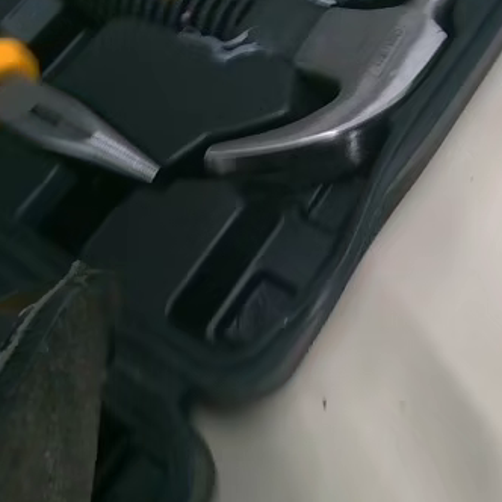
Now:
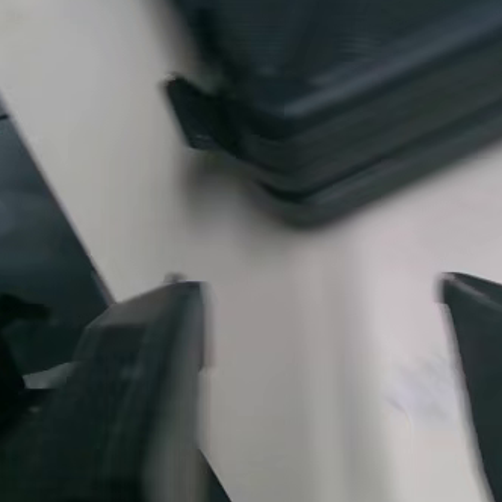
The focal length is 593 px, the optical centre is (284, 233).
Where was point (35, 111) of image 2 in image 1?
out of view
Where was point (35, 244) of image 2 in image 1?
out of view
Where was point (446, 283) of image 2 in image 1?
on the gripper
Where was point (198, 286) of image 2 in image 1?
on the gripper
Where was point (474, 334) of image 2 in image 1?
on the gripper
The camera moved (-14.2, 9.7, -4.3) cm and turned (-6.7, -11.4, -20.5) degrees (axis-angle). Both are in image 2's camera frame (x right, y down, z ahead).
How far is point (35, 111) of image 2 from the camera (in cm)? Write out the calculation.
Same point in image 1: out of view, so can't triangulate
Depth by eye ≈ 23.5 cm
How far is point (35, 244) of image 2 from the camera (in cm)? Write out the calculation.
Same point in image 1: out of view, so can't triangulate
Depth by eye ≈ 44.8 cm
